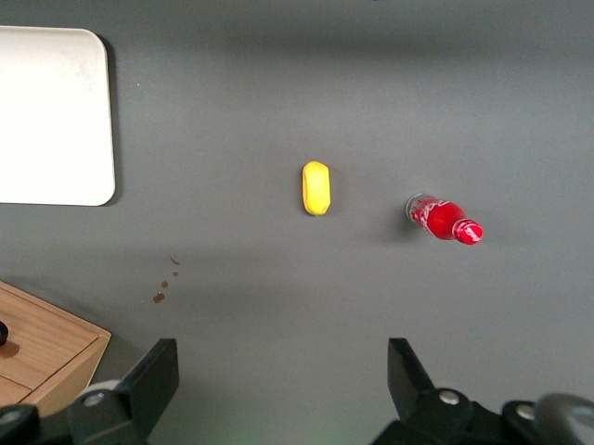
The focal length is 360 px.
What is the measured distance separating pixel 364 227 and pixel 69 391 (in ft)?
1.72

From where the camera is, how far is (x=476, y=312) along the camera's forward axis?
61.9cm

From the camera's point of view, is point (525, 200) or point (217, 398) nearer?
point (525, 200)

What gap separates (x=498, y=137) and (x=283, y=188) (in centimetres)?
35.2

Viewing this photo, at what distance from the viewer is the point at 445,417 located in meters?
0.09

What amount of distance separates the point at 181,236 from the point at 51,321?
254 millimetres

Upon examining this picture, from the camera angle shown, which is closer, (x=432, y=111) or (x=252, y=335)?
(x=432, y=111)

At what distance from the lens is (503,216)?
0.59 m

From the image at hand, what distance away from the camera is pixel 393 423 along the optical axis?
78mm

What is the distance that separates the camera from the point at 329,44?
53.9 cm

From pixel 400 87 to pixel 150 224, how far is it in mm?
457

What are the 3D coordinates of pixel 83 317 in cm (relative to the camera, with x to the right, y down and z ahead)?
(-38.1, 16.6, 62.2)

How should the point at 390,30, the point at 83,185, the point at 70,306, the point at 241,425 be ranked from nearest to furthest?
1. the point at 390,30
2. the point at 83,185
3. the point at 70,306
4. the point at 241,425

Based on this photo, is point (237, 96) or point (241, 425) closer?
point (237, 96)

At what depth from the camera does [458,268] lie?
1.981 feet

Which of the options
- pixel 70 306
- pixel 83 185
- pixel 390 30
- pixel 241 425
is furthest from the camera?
pixel 241 425

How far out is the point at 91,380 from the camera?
642mm

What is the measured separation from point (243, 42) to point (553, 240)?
597mm

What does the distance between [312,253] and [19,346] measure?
1.483ft

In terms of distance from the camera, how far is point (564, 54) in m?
0.54

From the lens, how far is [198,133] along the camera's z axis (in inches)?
22.19

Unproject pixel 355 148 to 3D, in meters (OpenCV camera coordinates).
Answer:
(0.087, -0.118, 0.567)

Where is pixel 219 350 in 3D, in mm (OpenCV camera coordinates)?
(-145, 227, 632)
